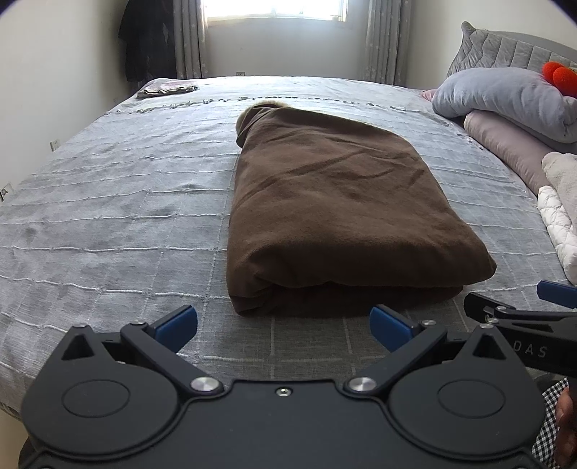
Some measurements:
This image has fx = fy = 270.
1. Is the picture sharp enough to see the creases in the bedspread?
Yes, they are clearly visible.
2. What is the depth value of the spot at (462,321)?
9.4 inches
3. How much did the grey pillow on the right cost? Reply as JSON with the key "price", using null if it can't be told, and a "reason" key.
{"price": null, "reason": "The price can't be told from the photo."}
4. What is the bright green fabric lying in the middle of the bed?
The fabric there is brown, not green.
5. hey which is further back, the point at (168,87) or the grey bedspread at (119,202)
the point at (168,87)
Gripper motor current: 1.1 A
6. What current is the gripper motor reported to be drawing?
The gripper motor is drawing 1.1 A.
